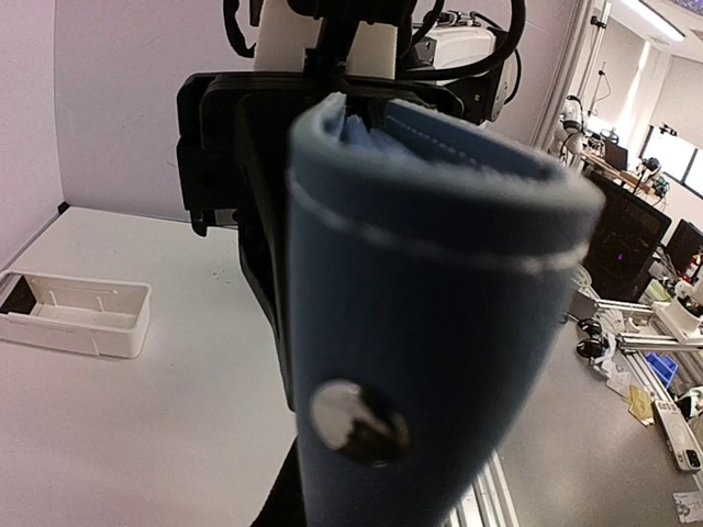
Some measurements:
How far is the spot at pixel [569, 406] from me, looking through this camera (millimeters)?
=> about 503 millimeters
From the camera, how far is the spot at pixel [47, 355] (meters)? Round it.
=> about 0.40 meters
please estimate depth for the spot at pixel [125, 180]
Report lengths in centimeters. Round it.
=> about 72 centimeters
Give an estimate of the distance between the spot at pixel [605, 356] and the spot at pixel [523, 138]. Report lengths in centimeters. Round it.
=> about 49 centimeters
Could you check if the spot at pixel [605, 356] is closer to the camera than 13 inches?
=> no
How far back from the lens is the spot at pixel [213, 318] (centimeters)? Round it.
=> about 54 centimeters
